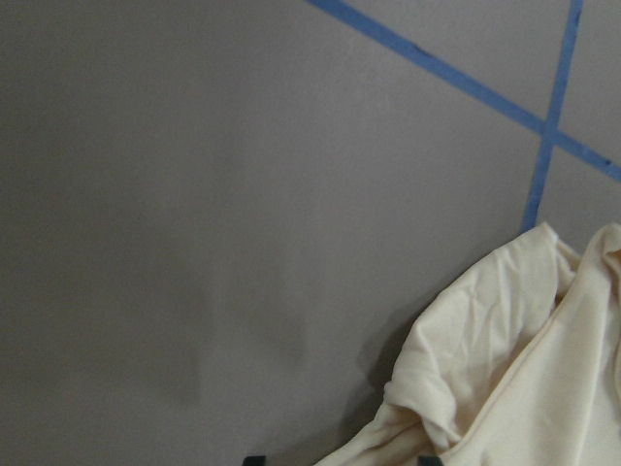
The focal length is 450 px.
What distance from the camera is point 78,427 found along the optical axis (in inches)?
6.85

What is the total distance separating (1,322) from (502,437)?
0.238 meters

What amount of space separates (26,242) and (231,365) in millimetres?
94

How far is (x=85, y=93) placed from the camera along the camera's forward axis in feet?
0.585

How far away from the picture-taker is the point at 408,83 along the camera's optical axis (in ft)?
0.764

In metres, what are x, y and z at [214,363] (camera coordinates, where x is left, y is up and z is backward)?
(0.041, -0.055, -0.195)

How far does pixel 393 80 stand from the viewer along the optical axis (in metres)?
0.230

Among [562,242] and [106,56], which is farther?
[562,242]

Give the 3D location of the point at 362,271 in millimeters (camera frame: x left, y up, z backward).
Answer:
(-25, -18, -224)

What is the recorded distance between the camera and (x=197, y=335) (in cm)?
19.2

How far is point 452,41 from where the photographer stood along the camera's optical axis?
9.71 inches

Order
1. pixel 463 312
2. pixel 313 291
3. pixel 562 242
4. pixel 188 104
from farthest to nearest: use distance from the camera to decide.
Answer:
pixel 562 242 → pixel 463 312 → pixel 313 291 → pixel 188 104

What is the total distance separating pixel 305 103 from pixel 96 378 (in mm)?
148

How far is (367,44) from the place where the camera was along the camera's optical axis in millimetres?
226

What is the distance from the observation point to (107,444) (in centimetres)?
17.8

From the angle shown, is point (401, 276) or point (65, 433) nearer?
point (65, 433)

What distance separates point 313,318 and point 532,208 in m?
0.149

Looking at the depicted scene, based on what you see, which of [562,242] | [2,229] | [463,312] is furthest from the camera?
[562,242]

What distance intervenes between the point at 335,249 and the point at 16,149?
138 millimetres

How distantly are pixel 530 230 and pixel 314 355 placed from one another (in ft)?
0.485

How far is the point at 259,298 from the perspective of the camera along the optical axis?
203mm

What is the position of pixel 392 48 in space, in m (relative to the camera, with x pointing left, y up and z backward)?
(-0.042, 0.096, -0.232)

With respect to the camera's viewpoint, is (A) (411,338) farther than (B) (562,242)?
No
